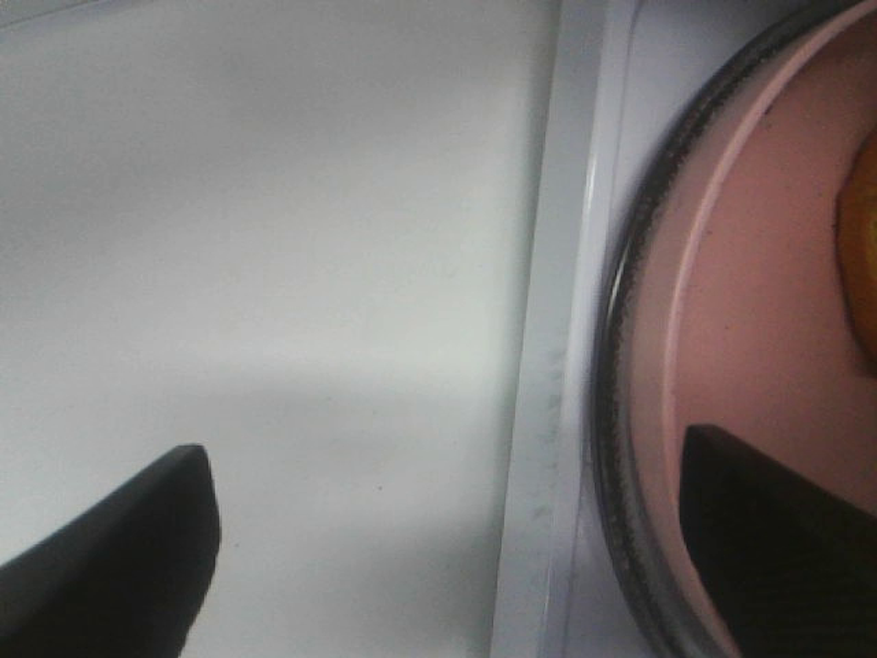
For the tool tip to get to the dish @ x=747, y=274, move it 9 centimeters to the right, 1 centimeter up and 8 centimeters forward.
